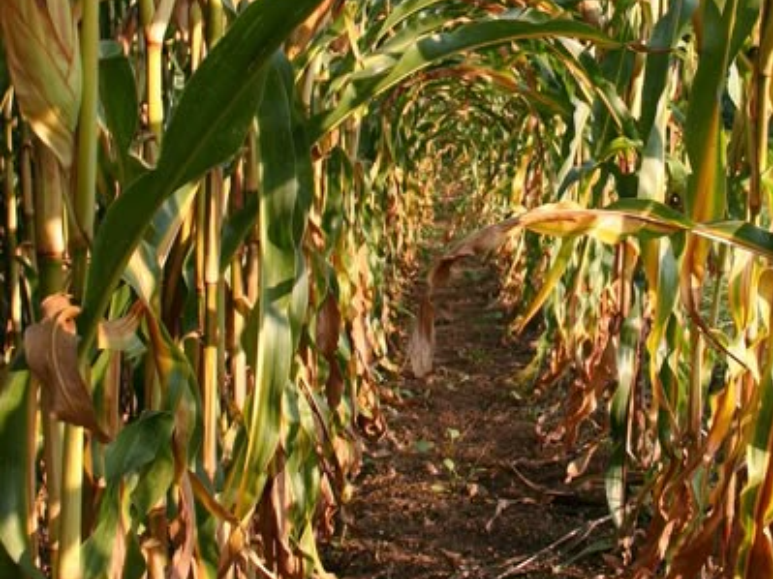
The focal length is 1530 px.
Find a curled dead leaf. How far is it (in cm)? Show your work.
Pixel: (61, 365)
Endpoints: (43, 301), (101, 440)
Apparent size = sqrt((101 - 43)^2 + (440 - 301)^2) = 151 px
Real size: about 12.2 cm
Depth = focal length * real size / apparent size = 1530 * 12.2 / 151 = 123.6 cm
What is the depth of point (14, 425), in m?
1.402
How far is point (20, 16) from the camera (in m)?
1.264
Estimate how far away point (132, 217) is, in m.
1.268
